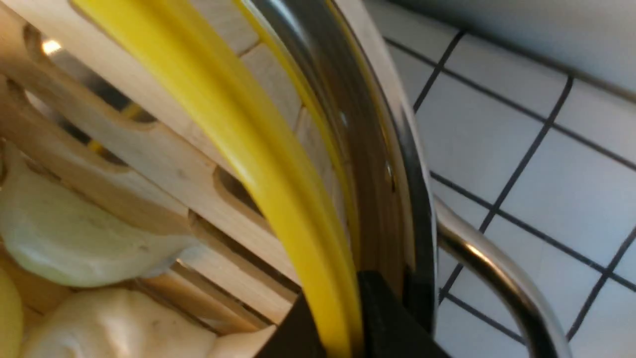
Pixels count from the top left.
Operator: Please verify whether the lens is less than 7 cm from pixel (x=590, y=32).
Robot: No.
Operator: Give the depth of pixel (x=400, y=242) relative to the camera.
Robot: 11.0 cm or so.
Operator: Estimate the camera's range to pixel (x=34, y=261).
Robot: Roughly 10.0 cm.
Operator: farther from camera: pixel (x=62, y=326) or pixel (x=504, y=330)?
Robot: Pixel (x=504, y=330).
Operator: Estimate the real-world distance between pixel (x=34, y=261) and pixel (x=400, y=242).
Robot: About 8.3 cm apart.
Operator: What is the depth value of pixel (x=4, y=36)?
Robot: 9.8 cm from the camera.
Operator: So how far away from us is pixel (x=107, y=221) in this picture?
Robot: It's 10.6 cm away.
